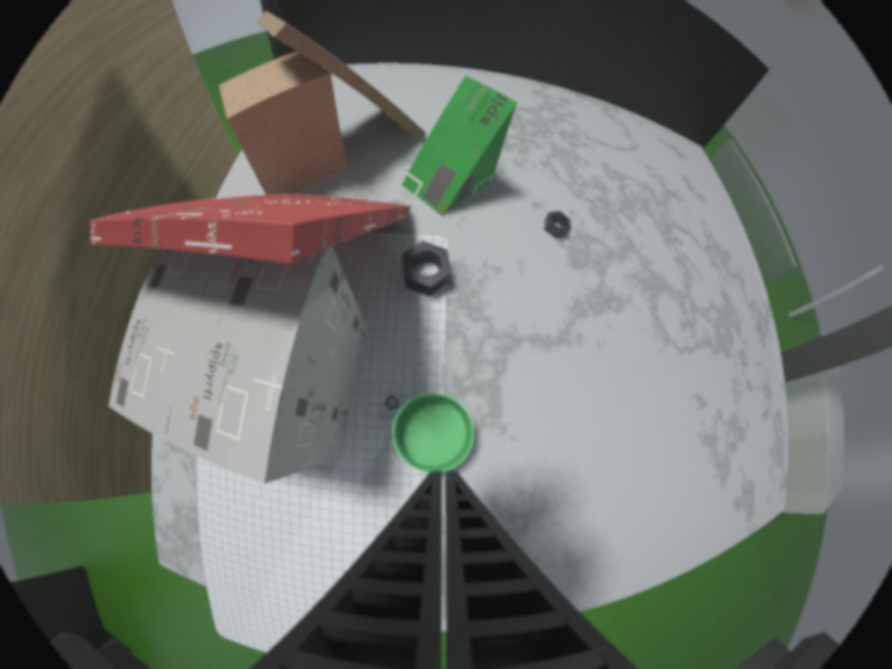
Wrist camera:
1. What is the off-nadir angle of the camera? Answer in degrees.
18 degrees
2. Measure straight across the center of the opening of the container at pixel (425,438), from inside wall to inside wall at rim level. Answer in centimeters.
5 cm
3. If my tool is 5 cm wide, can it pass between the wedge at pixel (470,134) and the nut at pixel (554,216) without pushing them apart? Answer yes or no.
yes
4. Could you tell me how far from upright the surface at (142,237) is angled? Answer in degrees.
48 degrees
